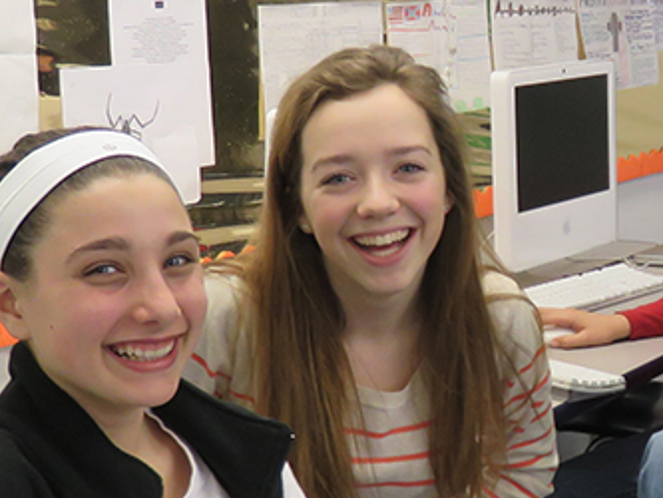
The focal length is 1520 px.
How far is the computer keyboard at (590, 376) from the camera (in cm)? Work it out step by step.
Edges: (548, 364), (626, 388)
Real size: about 12.0 cm
Size in pixels = sqrt((626 - 548)^2 + (388 - 364)^2) = 82 px
Depth = focal length * real size / size in pixels = 1520 * 12.0 / 82 = 222.4 cm
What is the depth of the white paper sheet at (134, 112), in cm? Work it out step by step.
Edges: (62, 125), (196, 125)
Real size: about 20.6 cm
Size in pixels = 196 - 62 = 134 px
Depth = focal length * real size / size in pixels = 1520 * 20.6 / 134 = 233.7 cm
